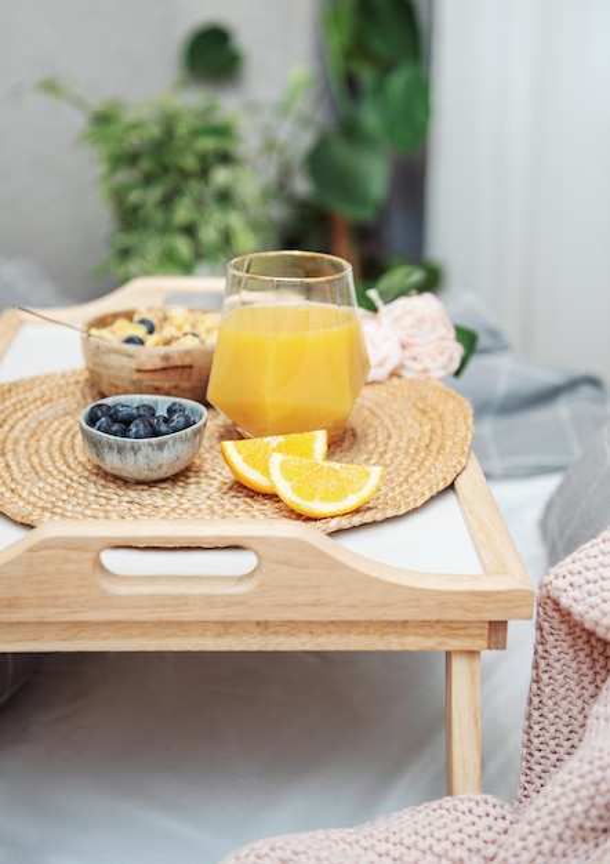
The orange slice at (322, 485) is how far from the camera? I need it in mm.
Relative to the camera, the orange slice at (322, 485) sits at a depth of 901 millimeters.
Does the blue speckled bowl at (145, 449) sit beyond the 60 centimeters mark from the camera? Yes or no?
yes
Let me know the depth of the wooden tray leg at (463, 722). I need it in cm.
Along the camera's viewing axis, the wooden tray leg at (463, 722) is 84.7 centimeters out.
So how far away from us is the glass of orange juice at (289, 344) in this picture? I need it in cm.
The glass of orange juice at (289, 344) sits 97.1 centimeters from the camera.
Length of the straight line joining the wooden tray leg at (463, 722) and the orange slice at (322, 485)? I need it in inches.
The 3D distance between the wooden tray leg at (463, 722) and the orange slice at (322, 485) comes to 6.1 inches.
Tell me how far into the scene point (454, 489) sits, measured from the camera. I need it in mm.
In this image, the depth of point (454, 489) is roughly 946 millimeters.
